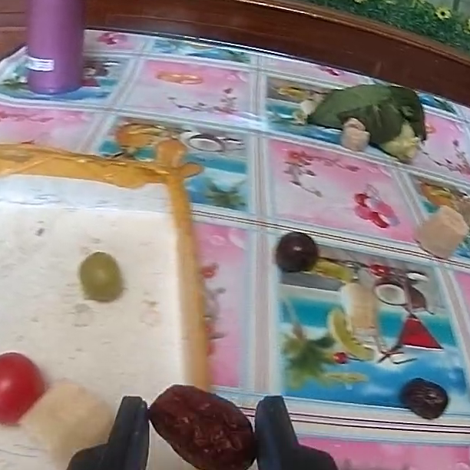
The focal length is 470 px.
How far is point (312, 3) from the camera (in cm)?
110.6
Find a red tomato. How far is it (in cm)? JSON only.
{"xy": [8, 386], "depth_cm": 18.4}
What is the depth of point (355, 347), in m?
0.26
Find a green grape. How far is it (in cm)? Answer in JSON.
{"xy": [100, 276], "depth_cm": 24.6}
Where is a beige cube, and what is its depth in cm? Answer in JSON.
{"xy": [69, 422], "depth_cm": 16.7}
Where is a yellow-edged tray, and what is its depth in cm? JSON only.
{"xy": [198, 297], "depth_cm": 21.7}
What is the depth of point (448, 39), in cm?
112.2
